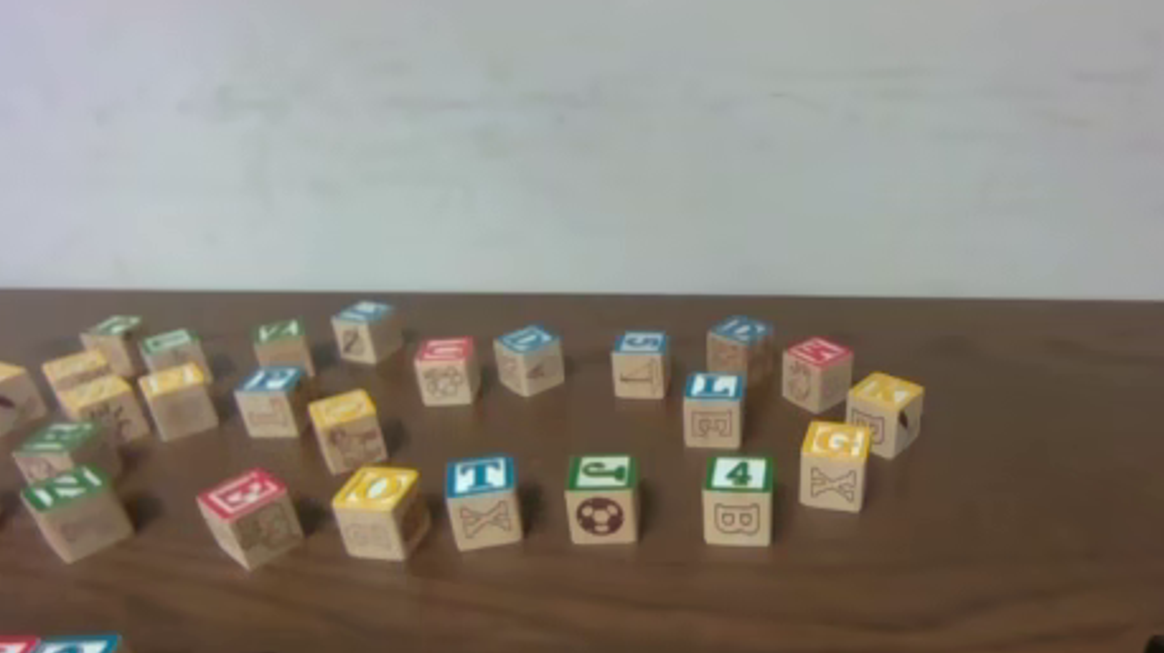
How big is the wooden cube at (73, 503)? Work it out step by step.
True size ~ 3.7 cm
Edges: (60, 476), (96, 549)
Size in pixels = sqrt((96 - 60)**2 + (549 - 476)**2) = 81 px
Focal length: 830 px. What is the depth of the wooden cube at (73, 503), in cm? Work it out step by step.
Distance from the camera = focal length * true size / size in pixels = 830 * 3.7 / 81 = 37.9 cm
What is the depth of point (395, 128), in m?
0.578
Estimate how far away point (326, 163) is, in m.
0.596
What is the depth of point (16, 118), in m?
0.600
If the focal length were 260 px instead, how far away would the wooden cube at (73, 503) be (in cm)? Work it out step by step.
Distance from the camera = focal length * true size / size in pixels = 260 * 3.7 / 81 = 11.9 cm
